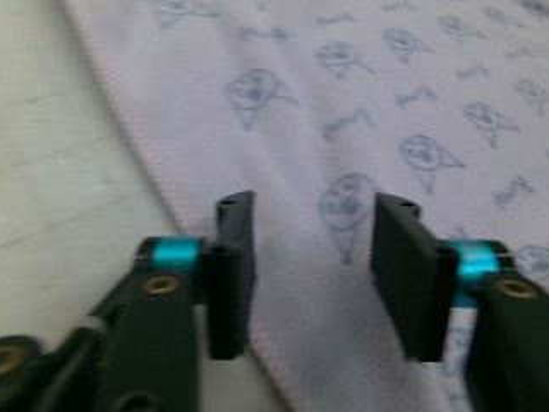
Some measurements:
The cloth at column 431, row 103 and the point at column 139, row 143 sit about 140 mm from each other.
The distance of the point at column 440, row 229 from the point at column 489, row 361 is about 72 mm.
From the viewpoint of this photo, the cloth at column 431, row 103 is 180 mm away.
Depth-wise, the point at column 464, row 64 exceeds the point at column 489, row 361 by 145 mm.
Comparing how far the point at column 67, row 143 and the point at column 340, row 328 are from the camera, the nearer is the point at column 340, row 328.
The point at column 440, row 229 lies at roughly 130 mm from the camera.
